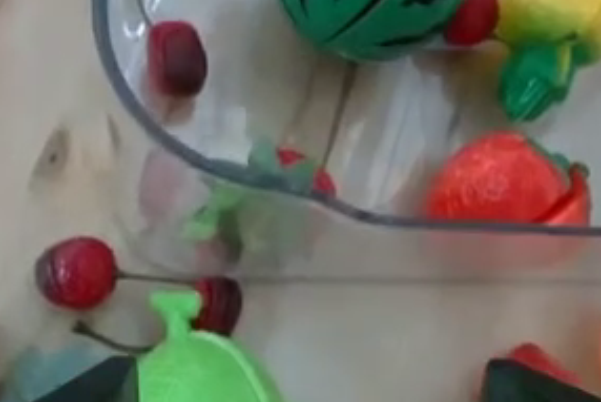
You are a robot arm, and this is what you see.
Input: Does the cherry @ column 177, row 59 measure less than 0.3 in from side to side? Return a boolean.
Output: false
Input: Distance of the cherry @ column 177, row 59 from the lens? I need it in inches. Number only.
Output: 8.4
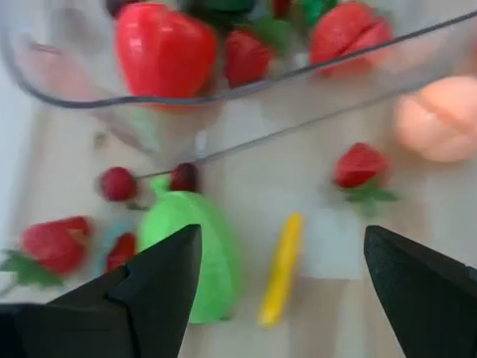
Input: Does the small red fruit @ column 118, row 183 measure less than 1.4 in from side to side? Return a boolean.
Output: true
Input: Distance of the small red fruit @ column 118, row 183 from the lens? I need it in inches. Number only.
Output: 7.3
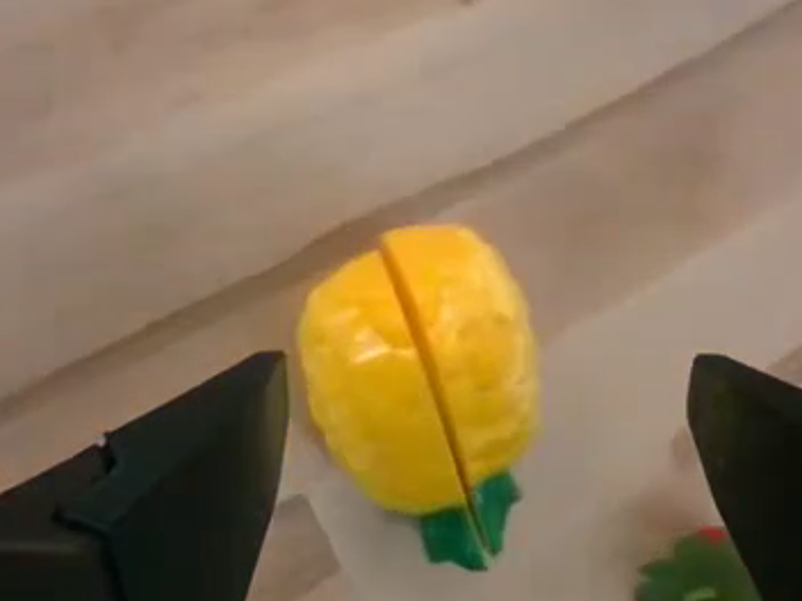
Input: Does the yellow toy fruit @ column 415, row 342 measure less than 0.9 in from side to side? Return a boolean.
Output: false
Input: Distance of the yellow toy fruit @ column 415, row 342 from the lens? I need it in inches. Number only.
Output: 5.4
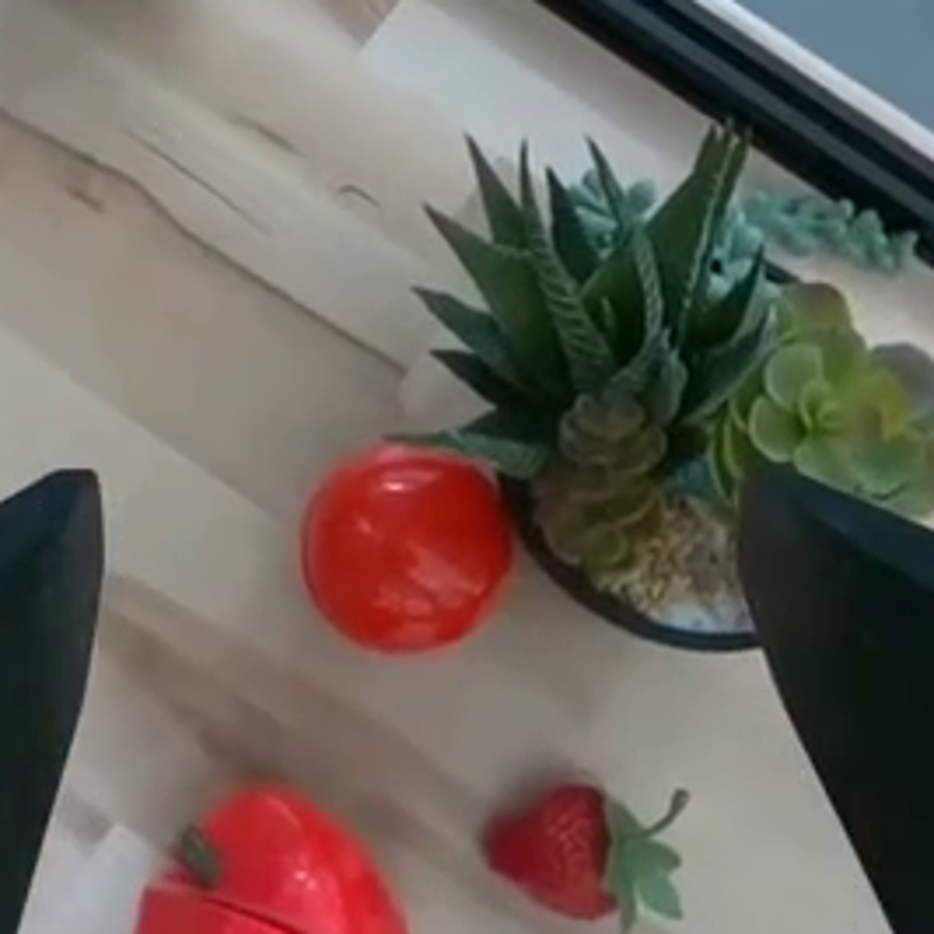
Input: Does the red toy fruit @ column 407, row 526 measure less than 3 in from side to side? Return a boolean.
Output: true
Input: Distance of the red toy fruit @ column 407, row 526 from the lens? I need it in inches. Number only.
Output: 11.2
